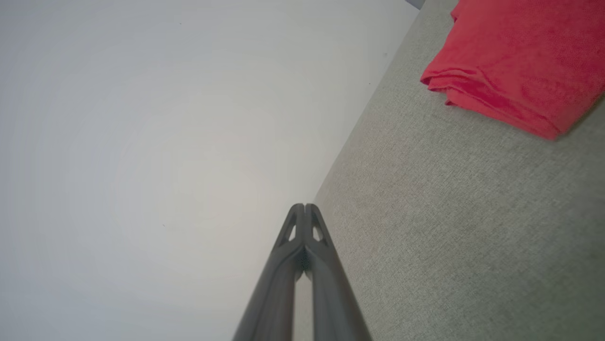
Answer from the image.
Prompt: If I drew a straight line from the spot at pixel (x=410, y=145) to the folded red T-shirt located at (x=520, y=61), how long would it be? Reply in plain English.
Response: About 10.8 cm, straight-line.

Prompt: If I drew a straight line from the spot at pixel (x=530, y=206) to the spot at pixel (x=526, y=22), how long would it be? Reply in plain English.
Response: About 10.6 cm, straight-line.

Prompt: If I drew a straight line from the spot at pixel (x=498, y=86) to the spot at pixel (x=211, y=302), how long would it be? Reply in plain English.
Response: About 83.1 cm, straight-line.

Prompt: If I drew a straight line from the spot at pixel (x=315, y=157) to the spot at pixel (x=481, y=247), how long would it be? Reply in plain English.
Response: About 48.4 cm, straight-line.

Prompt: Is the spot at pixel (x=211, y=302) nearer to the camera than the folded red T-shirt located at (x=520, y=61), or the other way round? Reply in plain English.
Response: The folded red T-shirt located at (x=520, y=61) is closer.

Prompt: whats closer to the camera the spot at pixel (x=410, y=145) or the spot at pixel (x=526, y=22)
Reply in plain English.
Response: Should be the spot at pixel (x=526, y=22).

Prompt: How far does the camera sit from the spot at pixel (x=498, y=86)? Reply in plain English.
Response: About 13.2 cm.

